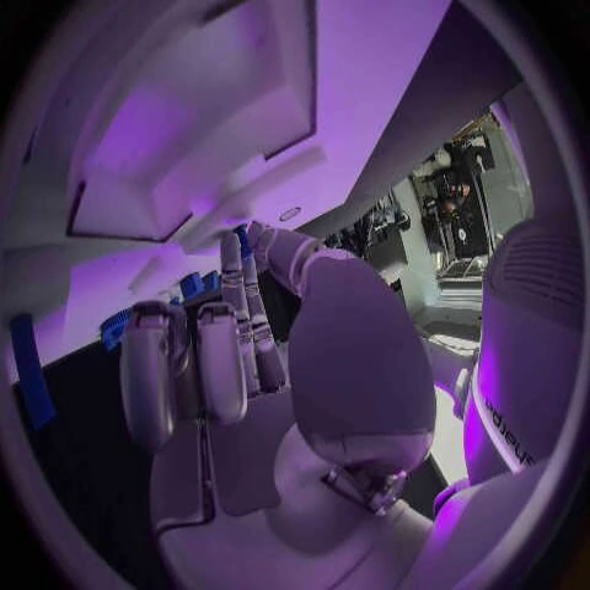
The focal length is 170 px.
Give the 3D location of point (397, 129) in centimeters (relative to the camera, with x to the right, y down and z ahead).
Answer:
(8.4, -10.4, 8.9)

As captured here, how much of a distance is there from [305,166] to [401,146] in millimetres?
121

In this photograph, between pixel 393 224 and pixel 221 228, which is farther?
pixel 393 224

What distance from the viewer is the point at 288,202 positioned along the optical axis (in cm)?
13.0

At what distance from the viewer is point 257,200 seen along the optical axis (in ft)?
0.34

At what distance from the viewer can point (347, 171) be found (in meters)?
0.13

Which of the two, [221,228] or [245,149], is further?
[221,228]

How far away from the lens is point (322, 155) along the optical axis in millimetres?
89

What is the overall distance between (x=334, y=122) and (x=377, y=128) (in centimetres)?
4.3

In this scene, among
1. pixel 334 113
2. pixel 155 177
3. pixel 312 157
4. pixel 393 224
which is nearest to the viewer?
pixel 155 177

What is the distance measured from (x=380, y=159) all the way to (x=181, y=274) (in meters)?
0.22

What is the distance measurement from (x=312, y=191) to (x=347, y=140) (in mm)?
55

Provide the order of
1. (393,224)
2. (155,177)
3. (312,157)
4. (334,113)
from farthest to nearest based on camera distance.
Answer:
(393,224) → (312,157) → (334,113) → (155,177)

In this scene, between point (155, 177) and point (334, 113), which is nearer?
point (155, 177)

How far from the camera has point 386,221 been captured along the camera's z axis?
1.33m

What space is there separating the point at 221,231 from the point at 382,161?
0.572 feet

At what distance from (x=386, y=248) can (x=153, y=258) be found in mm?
1635

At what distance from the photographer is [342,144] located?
88 millimetres

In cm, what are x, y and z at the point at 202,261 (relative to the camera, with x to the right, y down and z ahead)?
(-8.6, -2.6, 14.7)

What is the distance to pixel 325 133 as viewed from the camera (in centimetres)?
7.2

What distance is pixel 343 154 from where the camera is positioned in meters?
0.10

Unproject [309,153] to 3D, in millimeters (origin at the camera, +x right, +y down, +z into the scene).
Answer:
(11, -67, 84)

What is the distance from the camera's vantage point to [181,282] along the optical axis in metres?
0.16
